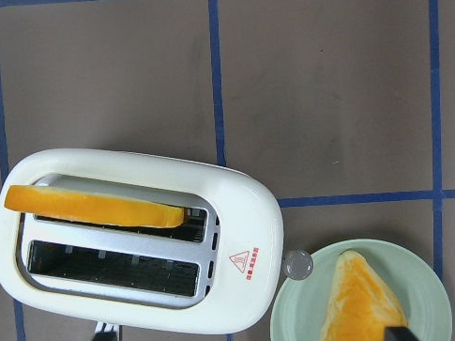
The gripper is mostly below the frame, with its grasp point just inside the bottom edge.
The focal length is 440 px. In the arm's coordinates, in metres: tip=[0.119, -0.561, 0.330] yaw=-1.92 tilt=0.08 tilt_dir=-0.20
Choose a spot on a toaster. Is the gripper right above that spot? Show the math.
Toaster: pixel (200, 276)
Going straight down, the gripper lands at: (235, 251)
Gap right in the picture ≈ -0.028 m
Gap up in the picture ≈ -0.020 m
Picture right, in the arm's axes = (cos(yaw), sin(yaw)) = (cos(-1.92), sin(-1.92)) = (-0.342, -0.940)
Picture up, in the arm's axes = (-sin(yaw), cos(yaw)) = (0.940, -0.342)
Move = gap right * picture right + gap up * picture up = -0.028 * (-0.342, -0.940) + (-0.020) * (0.940, -0.342) = (-0.009, 0.033) m
Target = tip + move = (0.119, -0.561) + (-0.009, 0.033) = (0.110, -0.528) m
Length of the move = sqrt((-0.009)^2 + 0.033^2) = 0.034 m
Lined up (within 0.02 m)? 0.034 >= 0.02, so no
